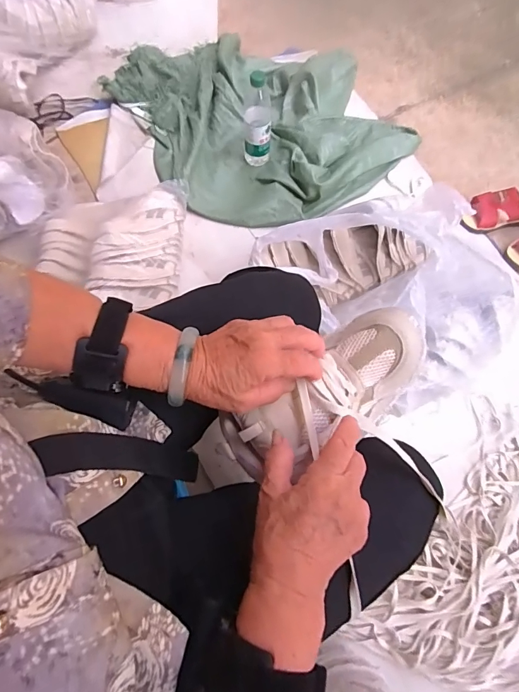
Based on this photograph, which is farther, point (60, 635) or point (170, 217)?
point (170, 217)

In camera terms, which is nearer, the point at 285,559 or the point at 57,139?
the point at 285,559

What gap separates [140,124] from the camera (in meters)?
1.069

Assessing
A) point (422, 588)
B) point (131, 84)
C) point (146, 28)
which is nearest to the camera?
point (422, 588)

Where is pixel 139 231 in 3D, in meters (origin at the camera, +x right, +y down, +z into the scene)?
(-0.234, -0.225, 0.784)

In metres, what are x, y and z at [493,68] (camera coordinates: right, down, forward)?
(0.701, -0.838, 1.214)

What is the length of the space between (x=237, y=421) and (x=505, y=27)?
1.614 m

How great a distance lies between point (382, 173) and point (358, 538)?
0.945 m

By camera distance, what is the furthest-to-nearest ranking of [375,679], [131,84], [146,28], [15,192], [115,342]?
1. [146,28]
2. [131,84]
3. [15,192]
4. [375,679]
5. [115,342]

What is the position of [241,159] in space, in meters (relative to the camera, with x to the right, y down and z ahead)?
(-0.047, -0.481, 1.031)

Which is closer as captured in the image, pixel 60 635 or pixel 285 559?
pixel 60 635

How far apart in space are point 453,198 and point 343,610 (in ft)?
1.728

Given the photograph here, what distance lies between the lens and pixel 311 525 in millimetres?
286

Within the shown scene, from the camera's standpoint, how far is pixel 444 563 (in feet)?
2.359

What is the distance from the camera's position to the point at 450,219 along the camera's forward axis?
57.4cm

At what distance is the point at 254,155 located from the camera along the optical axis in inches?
38.84

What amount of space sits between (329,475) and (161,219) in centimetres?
67.2

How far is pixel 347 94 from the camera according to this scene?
3.584 feet

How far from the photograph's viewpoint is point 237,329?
0.344 m

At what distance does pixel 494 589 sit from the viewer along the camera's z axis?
706 millimetres

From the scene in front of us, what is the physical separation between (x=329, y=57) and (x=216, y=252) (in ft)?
2.042

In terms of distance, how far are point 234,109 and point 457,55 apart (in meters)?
0.728

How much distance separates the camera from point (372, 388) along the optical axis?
0.385 meters
